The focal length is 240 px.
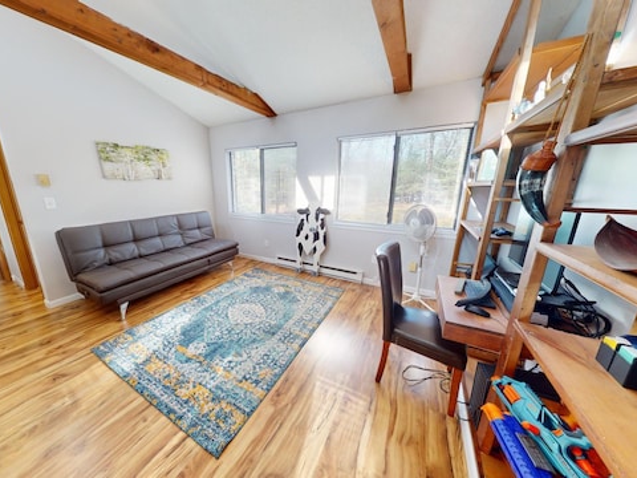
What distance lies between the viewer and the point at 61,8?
1377mm

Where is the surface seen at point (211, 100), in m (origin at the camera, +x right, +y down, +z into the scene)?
(-1.54, -1.91, 3.06)

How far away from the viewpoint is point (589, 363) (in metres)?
0.80

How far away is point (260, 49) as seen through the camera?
2253 millimetres

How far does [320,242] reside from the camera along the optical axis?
3364 millimetres

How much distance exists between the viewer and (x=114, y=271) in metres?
2.21

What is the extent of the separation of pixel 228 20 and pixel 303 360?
2.94 m

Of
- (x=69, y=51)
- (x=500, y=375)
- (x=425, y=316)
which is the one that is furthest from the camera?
(x=69, y=51)

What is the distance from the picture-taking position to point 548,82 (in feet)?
5.01

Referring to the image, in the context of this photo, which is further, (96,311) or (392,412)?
(96,311)

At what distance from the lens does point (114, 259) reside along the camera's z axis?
244 centimetres

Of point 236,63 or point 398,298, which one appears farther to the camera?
point 236,63

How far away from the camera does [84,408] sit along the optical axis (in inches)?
50.0

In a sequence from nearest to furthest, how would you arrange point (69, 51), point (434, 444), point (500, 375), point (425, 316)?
point (500, 375)
point (434, 444)
point (425, 316)
point (69, 51)

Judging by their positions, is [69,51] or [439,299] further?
[69,51]

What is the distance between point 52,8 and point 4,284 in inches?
136

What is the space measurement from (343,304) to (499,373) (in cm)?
172

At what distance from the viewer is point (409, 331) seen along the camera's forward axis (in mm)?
1570

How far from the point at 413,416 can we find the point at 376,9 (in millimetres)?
2506

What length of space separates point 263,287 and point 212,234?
1.51m

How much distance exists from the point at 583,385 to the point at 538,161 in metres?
0.63

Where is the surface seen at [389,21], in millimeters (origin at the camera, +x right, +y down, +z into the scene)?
(417, -1409, 1623)

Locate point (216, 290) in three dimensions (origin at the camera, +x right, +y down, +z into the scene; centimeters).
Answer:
(-136, 66, 284)
